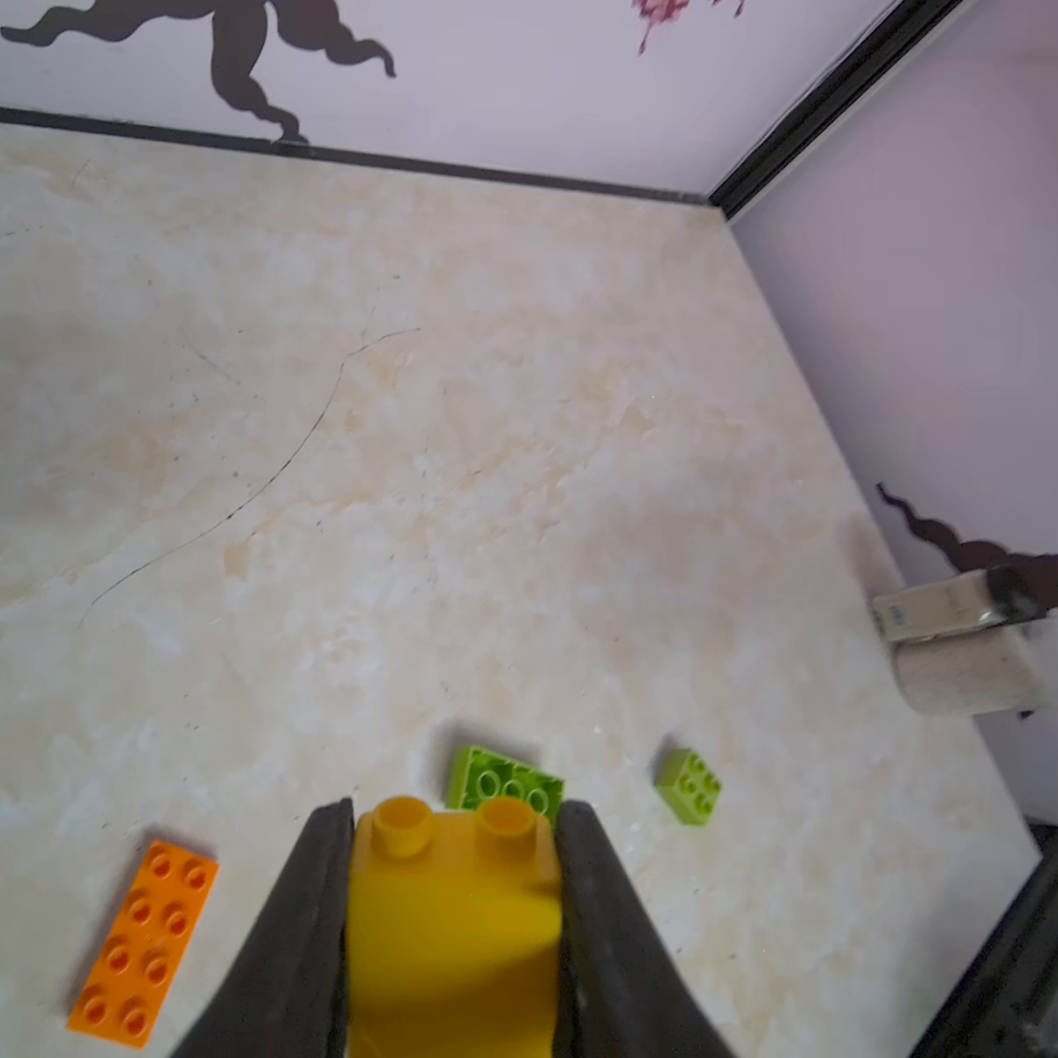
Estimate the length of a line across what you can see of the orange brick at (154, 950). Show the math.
Physical size ≈ 3.1 cm
Endpoints: (109, 931), (180, 961)
Apparent size = sqrt((180 - 109)^2 + (961 - 931)^2) = 77 px
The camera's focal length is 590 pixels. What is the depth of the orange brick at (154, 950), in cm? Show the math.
Distance from the camera = focal length * physical size / apparent size = 590 * 3.1 / 77 = 23.8 cm
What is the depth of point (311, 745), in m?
0.309
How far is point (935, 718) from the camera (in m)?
0.555
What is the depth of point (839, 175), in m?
0.665
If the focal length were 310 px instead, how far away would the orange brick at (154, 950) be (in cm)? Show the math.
Distance from the camera = focal length * physical size / apparent size = 310 * 3.1 / 77 = 12.5 cm
